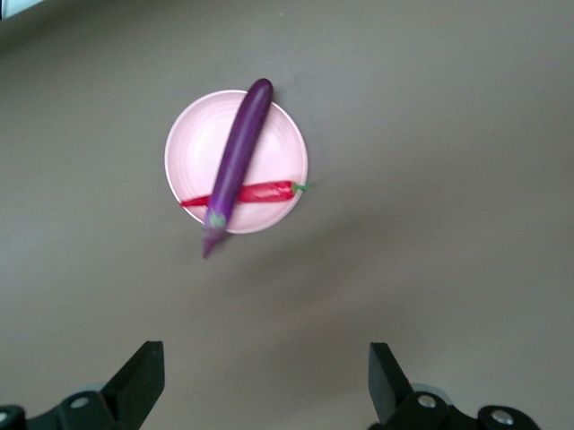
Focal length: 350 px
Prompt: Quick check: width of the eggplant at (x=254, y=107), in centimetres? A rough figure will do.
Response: 4 cm

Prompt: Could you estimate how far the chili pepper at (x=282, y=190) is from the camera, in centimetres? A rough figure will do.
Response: About 50 cm.

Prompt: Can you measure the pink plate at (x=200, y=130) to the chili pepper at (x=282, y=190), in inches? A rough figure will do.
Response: About 6 in apart.

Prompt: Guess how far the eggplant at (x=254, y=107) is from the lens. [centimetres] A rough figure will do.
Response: 46 cm, roughly.

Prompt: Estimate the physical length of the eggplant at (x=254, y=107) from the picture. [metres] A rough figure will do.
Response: About 0.27 m.

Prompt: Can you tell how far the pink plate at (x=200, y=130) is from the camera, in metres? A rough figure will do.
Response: That's 0.49 m.

